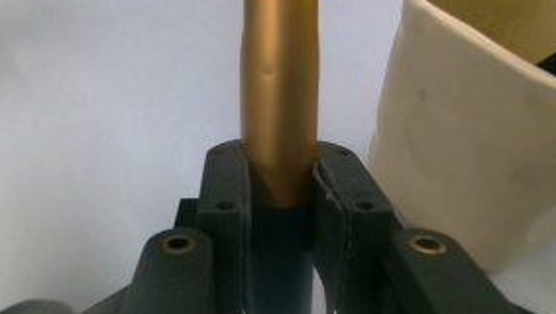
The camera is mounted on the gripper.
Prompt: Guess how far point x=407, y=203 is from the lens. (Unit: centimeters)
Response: ~20.7 cm.

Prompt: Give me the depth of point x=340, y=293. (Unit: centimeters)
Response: ~7.6 cm.

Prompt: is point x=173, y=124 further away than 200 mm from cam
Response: Yes.

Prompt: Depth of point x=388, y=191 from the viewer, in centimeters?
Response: ~21.9 cm.

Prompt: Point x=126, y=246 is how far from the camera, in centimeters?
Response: ~21.1 cm.

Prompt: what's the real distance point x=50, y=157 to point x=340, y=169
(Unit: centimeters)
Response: ~22.5 cm.

